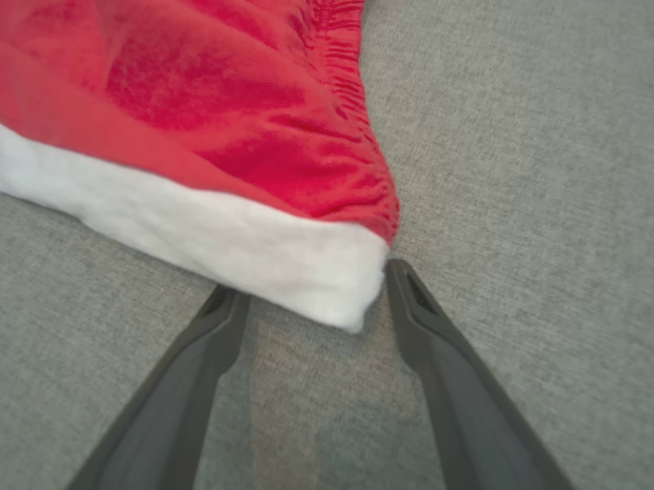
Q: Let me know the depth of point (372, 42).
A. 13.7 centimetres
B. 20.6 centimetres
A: A. 13.7 centimetres
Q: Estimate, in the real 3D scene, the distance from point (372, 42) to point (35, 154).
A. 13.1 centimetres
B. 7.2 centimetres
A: A. 13.1 centimetres
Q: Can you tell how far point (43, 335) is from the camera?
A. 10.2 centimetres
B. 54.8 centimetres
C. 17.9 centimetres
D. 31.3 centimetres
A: A. 10.2 centimetres
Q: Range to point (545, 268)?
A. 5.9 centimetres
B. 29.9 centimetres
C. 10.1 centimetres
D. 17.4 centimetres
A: C. 10.1 centimetres
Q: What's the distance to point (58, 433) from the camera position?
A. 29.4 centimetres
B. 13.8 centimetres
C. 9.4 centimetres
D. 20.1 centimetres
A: C. 9.4 centimetres
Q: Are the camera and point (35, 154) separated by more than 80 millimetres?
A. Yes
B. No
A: A. Yes
